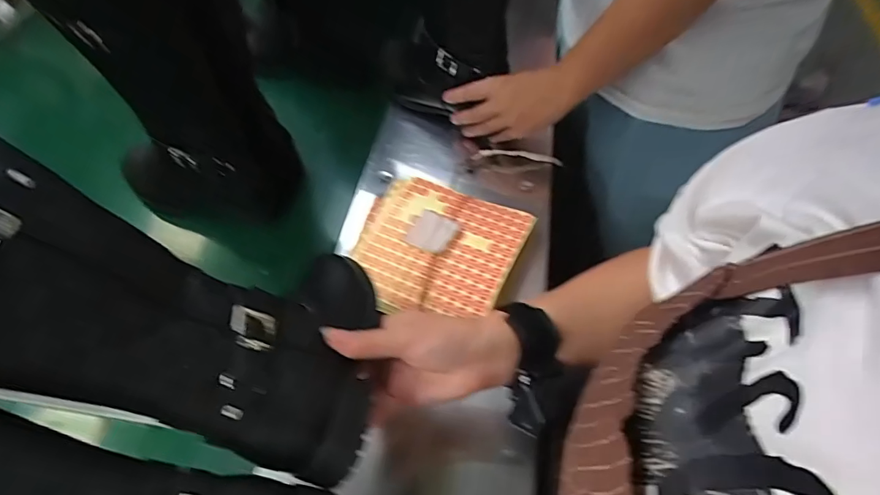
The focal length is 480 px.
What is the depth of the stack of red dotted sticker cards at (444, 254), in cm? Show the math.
Edges: (360, 231), (507, 279)
True size ≈ 17.2 cm
Size in pixels = √((507 − 360)² + (279 − 231)²) = 155 px
Distance = focal length × true size ÷ size in pixels = 480 × 17.2 ÷ 155 = 53.3 cm
